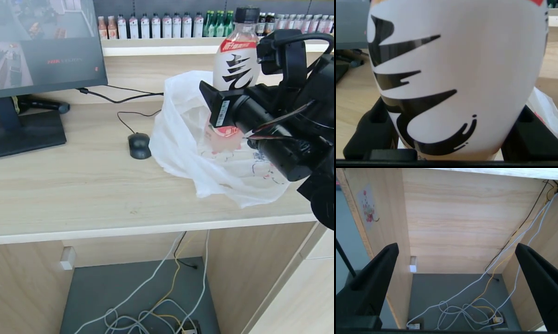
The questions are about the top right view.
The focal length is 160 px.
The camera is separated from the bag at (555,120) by 0.26m.
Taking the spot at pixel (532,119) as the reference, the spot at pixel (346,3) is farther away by 0.27m.
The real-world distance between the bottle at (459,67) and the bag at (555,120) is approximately 0.27m.
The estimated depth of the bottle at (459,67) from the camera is 0.06m.
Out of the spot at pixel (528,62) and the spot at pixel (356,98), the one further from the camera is the spot at pixel (356,98).
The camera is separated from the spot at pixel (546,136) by 0.08m.
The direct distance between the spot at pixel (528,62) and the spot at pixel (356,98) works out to 0.41m.
